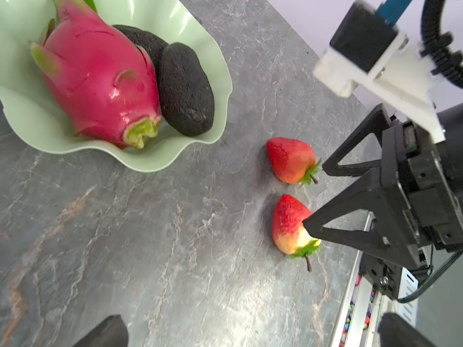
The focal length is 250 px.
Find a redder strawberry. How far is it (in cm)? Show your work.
Position in the image: (292, 155)
Edges: (291, 183), (294, 139)
Size in pixels = √((294 - 291)² + (183 - 139)²) = 44 px
Actual size ≈ 5.5 cm
Distance from the camera = focal length · actual size / size in pixels = 250 · 5.5 / 44 = 31.2 cm
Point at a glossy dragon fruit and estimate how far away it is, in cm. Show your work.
Position in the image: (98, 70)
Edges: (48, 85), (125, 36)
Size in pixels = √((125 - 48)² + (85 - 36)²) = 91 px
Actual size ≈ 7.0 cm
Distance from the camera = focal length · actual size / size in pixels = 250 · 7.0 / 91 = 19.2 cm
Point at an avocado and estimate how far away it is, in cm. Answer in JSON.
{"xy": [183, 86], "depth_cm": 23.8}
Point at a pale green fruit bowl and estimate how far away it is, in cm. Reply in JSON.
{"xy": [5, 11], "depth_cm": 21.6}
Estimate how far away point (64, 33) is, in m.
0.19
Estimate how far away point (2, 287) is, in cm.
18.8
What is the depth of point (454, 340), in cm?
41.0
